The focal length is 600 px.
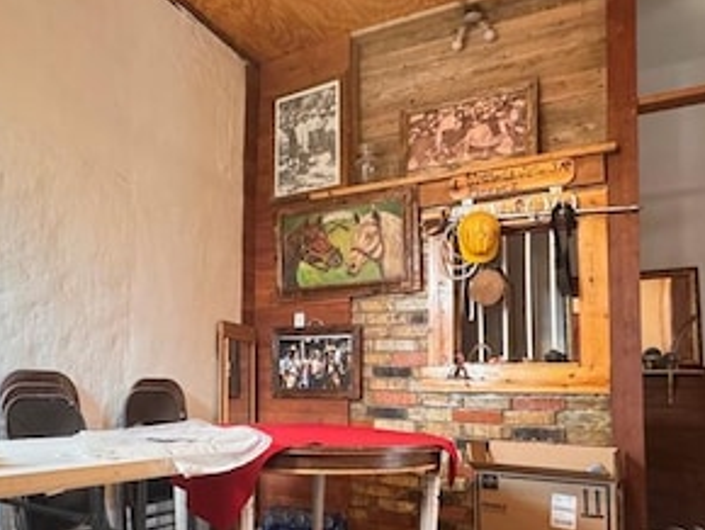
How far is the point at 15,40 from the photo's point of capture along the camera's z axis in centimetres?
274

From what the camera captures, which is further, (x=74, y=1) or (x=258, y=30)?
(x=258, y=30)

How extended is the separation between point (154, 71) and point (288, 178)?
4.09ft

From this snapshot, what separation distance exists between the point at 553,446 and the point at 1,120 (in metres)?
3.23

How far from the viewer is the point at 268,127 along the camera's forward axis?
15.6ft

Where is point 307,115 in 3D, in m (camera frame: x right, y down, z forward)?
(-0.40, -1.08, 4.63)

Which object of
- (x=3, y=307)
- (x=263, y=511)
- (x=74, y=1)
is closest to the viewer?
(x=3, y=307)

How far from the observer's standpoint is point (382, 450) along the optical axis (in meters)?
2.11

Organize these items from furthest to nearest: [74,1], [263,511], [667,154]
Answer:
[667,154]
[263,511]
[74,1]

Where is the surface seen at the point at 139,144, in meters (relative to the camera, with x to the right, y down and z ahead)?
(-1.30, -0.71, 3.51)

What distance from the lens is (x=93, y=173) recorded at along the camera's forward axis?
10.3ft

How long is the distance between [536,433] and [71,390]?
2.62 metres

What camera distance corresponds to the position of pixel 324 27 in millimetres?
4539

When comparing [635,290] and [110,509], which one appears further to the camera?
[635,290]

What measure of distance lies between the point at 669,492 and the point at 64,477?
15.8 ft

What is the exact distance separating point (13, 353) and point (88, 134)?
1.27m

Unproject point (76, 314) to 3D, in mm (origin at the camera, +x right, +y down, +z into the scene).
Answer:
(-1458, 261, 2905)

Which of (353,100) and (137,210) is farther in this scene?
(353,100)

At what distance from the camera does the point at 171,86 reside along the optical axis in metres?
3.89

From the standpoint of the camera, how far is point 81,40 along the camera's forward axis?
3.17 meters

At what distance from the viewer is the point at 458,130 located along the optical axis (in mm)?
4233

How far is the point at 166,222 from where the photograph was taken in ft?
12.1

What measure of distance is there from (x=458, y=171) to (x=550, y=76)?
0.75 meters
